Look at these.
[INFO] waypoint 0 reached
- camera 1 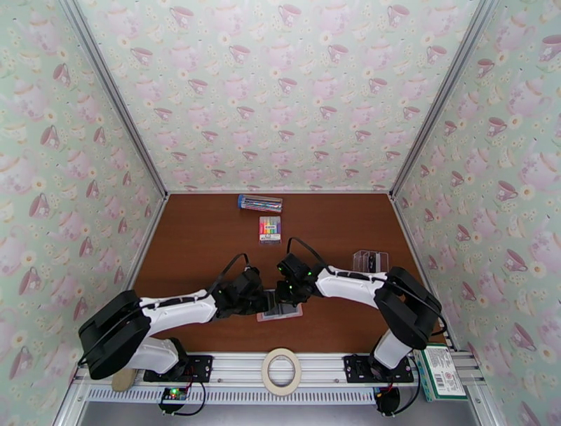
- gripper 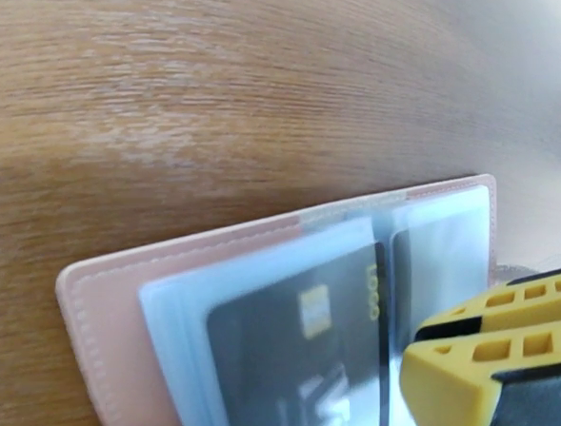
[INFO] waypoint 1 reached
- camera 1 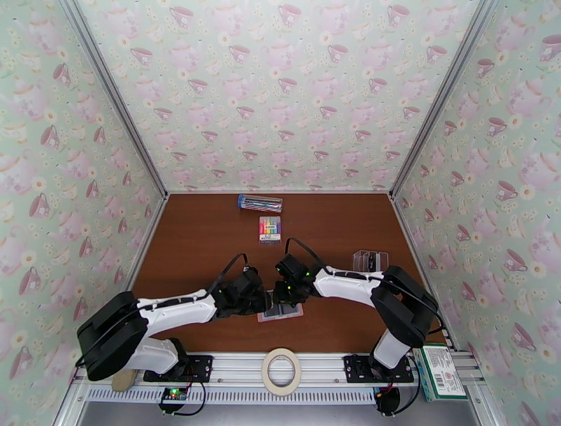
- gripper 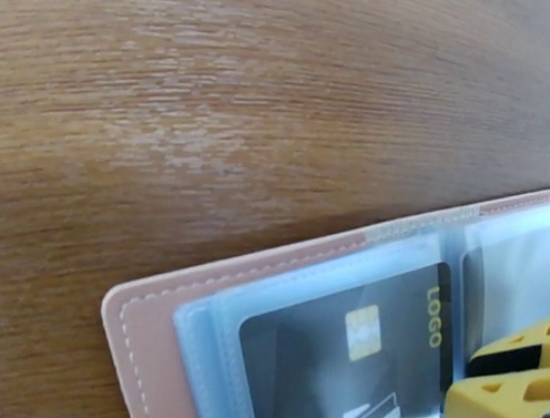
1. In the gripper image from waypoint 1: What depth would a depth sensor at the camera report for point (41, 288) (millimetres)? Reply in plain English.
79 mm from the camera.
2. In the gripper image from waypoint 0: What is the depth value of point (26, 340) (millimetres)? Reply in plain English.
It's 70 mm away.
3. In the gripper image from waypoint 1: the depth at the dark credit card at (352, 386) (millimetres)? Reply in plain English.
It's about 100 mm away.
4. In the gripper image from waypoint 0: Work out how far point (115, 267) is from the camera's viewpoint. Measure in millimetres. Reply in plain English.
Roughly 80 mm from the viewpoint.
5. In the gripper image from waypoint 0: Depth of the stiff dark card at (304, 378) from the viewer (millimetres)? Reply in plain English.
It's about 97 mm away.
